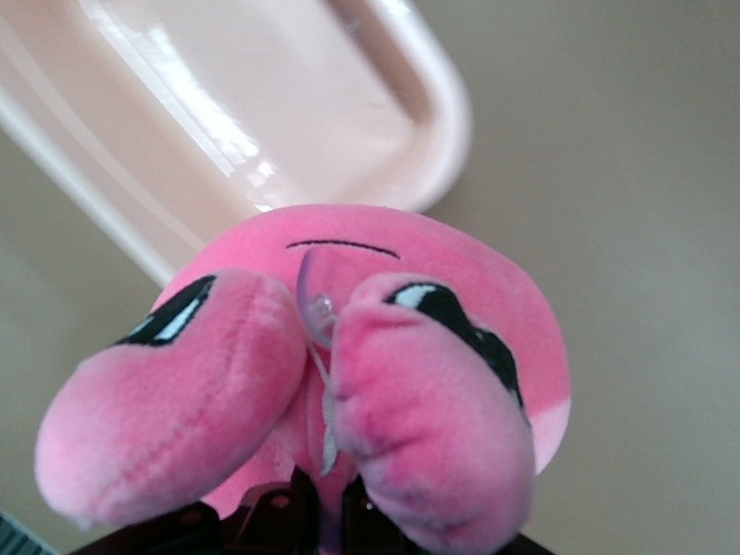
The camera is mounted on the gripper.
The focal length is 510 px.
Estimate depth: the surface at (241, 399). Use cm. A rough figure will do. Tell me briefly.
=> 9 cm, roughly.
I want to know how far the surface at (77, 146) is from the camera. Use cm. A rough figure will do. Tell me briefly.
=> 37 cm or so.
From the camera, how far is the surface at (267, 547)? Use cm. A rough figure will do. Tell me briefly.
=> About 10 cm.
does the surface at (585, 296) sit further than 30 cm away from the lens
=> Yep
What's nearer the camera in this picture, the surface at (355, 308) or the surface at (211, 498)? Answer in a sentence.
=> It looks like the surface at (355, 308) is nearer.
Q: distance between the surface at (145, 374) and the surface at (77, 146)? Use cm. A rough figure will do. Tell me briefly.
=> approx 35 cm
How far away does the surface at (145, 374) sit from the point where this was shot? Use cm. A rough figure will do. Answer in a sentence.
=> The depth is 9 cm.
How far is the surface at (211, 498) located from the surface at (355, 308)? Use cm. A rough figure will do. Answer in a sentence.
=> I'd say 7 cm.
